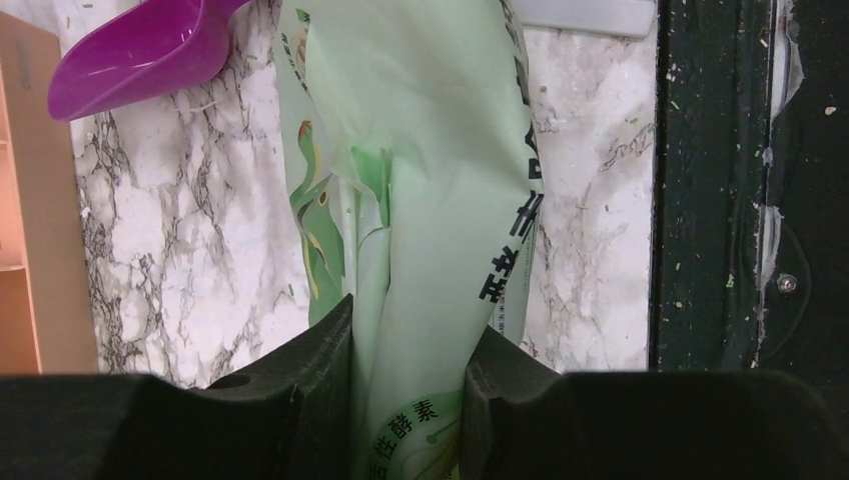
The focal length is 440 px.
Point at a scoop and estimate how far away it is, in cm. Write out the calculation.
Position in the image: (128, 62)
Edge pixels: (53, 76), (226, 27)
Size in the image = √((226 - 53)² + (76 - 27)²) = 180 px
True size ≈ 10.9 cm
Depth = focal length × true size / size in the image = 440 × 10.9 / 180 = 26.6 cm
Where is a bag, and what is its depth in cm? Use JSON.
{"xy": [413, 175], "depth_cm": 9.2}
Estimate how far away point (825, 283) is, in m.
0.271
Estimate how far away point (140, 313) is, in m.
0.318
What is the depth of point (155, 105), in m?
0.303
